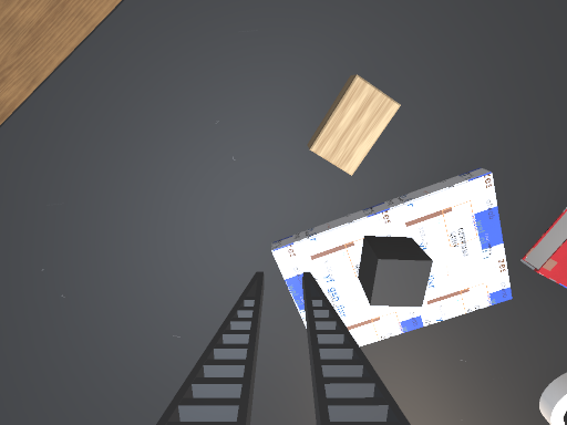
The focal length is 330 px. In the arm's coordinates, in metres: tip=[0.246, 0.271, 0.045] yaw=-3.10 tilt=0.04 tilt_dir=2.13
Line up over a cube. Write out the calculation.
Cube: at (393, 271)
Spot straight below the gripper: (280, 204)
Gap right in the picture: about 0.083 m
Gap up in the picture: about -0.032 m
Picture right, in the arm's axes = (cos(yaw), sin(yaw)) = (cos(-3.10), sin(-3.10)) = (-0.999, -0.042)
Picture up, in the arm's axes = (-sin(yaw), cos(yaw)) = (0.042, -0.999)
Move = gap right * picture right + gap up * picture up = 0.083 * (-0.999, -0.042) + (-0.032) * (0.042, -0.999) = (-0.084, 0.028) m
Target = tip + move = (0.246, 0.271) + (-0.084, 0.028) = (0.162, 0.299) m
Length of the move = sqrt((-0.084)^2 + 0.028^2) = 0.089 m
Already lined up (within 0.02 m)? 0.089 >= 0.02, so no
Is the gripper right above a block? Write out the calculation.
Block: at (352, 124)
Spot straight below the gripper: (280, 204)
Gap right in the picture: about 0.052 m
Gap up in the picture: about 0.069 m
Picture right, in the arm's axes = (cos(yaw), sin(yaw)) = (cos(-3.10), sin(-3.10)) = (-0.999, -0.042)
Picture up, in the arm's axes = (-sin(yaw), cos(yaw)) = (0.042, -0.999)
Move = gap right * picture right + gap up * picture up = 0.052 * (-0.999, -0.042) + 0.069 * (0.042, -0.999) = (-0.049, -0.071) m
Target = tip + move = (0.246, 0.271) + (-0.049, -0.071) = (0.197, 0.200) m
Length of the move = sqrt((-0.049)^2 + (-0.071)^2) = 0.086 m
Lined up (within 0.02 m)? 0.086 >= 0.02, so no
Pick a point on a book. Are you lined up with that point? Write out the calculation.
Book: at (432, 223)
Spot straight below the gripper: (280, 204)
Gap right in the picture: about 0.127 m
Gap up in the picture: about -0.011 m
Picture right, in the arm's axes = (cos(yaw), sin(yaw)) = (cos(-3.10), sin(-3.10)) = (-0.999, -0.042)
Picture up, in the arm's axes = (-sin(yaw), cos(yaw)) = (0.042, -0.999)
Move = gap right * picture right + gap up * picture up = 0.127 * (-0.999, -0.042) + (-0.011) * (0.042, -0.999) = (-0.127, 0.006) m
Target = tip + move = (0.246, 0.271) + (-0.127, 0.006) = (0.119, 0.277) m
Length of the move = sqrt((-0.127)^2 + 0.006^2) = 0.127 m
Lined up (within 0.02 m)? 0.127 >= 0.02, so no
